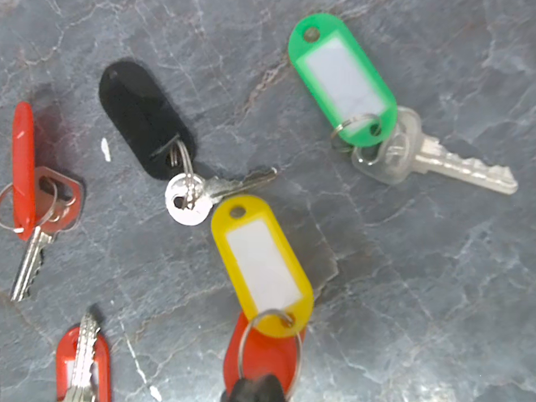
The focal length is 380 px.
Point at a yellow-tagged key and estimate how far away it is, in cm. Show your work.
Pixel: (268, 276)
Opposite edges: (231, 279), (293, 254)
Apparent size = √((293 - 231)² + (279 - 254)²) = 67 px
Physical size ≈ 2.1 cm
Depth = focal length × physical size / apparent size = 380 × 2.1 / 67 = 11.9 cm
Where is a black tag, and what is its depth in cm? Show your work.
Pixel: (140, 110)
Opposite edges: (109, 65), (181, 171)
Apparent size = √((181 - 109)² + (171 - 65)²) = 128 px
Physical size ≈ 4.8 cm
Depth = focal length × physical size / apparent size = 380 × 4.8 / 128 = 14.2 cm
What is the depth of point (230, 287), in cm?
14.1
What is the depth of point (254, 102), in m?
0.141
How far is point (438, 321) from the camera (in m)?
0.129
